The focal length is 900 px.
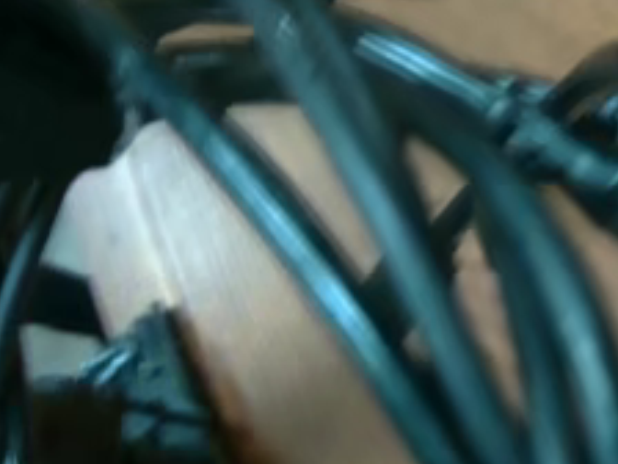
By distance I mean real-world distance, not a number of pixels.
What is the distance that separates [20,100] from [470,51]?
498 millimetres

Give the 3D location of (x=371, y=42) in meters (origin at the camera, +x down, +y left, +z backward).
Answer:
(-0.019, -0.007, -0.093)

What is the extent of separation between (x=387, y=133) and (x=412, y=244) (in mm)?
12

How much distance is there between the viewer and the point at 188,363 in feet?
2.080

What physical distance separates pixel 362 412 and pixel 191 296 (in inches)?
7.27

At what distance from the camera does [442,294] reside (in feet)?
0.243

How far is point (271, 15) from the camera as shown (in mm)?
94

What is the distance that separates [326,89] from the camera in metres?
0.086

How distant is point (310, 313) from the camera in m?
0.588

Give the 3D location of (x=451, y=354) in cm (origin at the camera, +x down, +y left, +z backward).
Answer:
(1.0, -1.2, -7.3)

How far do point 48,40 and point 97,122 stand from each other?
0.039 ft

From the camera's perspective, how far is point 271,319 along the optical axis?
2.004ft

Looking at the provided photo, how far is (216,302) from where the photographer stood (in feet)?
2.139

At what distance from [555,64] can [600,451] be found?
503 mm

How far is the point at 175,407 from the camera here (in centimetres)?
58.7

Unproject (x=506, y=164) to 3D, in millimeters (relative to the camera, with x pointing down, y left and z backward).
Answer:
(-6, -18, -80)

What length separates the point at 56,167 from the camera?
13.2cm
